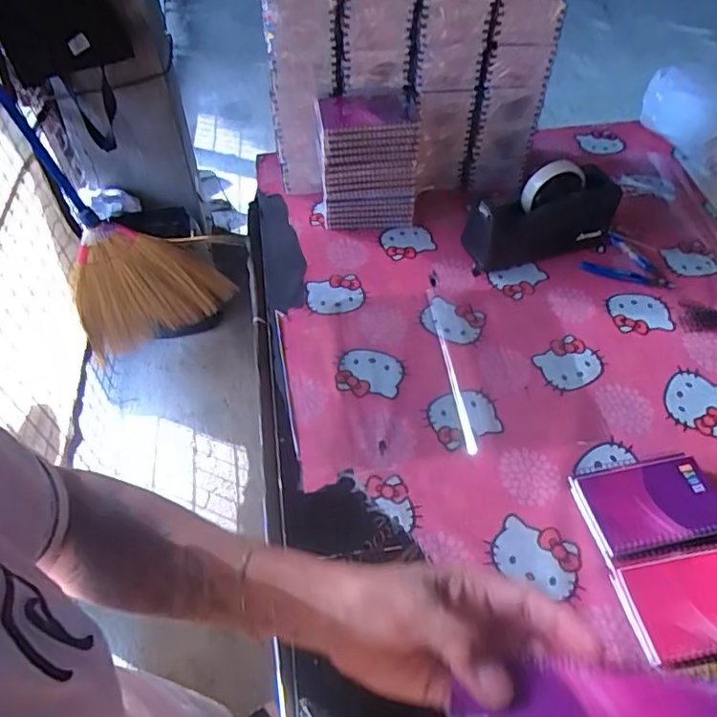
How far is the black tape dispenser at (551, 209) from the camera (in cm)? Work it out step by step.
Endpoints: (461, 236), (622, 194)
Actual size ~ 23.3 cm
Apparent size = sqrt((622 - 461)**2 + (236 - 194)**2) = 166 px
Focal length ~ 590 px
Distance = focal length * actual size / apparent size = 590 * 23.3 / 166 = 82.8 cm
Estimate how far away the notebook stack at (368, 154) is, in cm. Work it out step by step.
Endpoints: (368, 95), (368, 229)
Actual size ~ 19.4 cm
Apparent size = 229 - 95 = 134 px
Distance = focal length * actual size / apparent size = 590 * 19.4 / 134 = 85.4 cm
